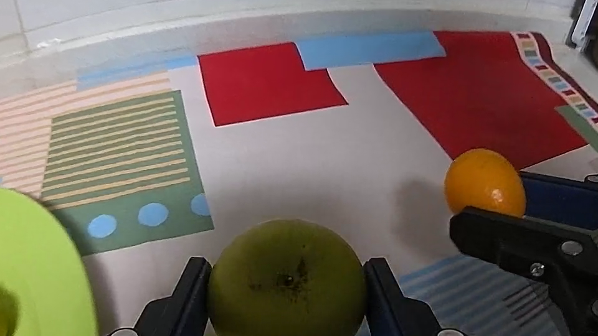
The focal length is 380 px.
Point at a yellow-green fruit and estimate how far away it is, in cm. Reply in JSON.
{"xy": [285, 289], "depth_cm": 9.9}
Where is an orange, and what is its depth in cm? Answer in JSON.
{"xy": [483, 180], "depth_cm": 12.8}
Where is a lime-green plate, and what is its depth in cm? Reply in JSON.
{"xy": [33, 269], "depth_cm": 16.2}
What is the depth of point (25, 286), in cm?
15.8
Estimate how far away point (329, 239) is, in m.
0.11
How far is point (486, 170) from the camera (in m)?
0.13
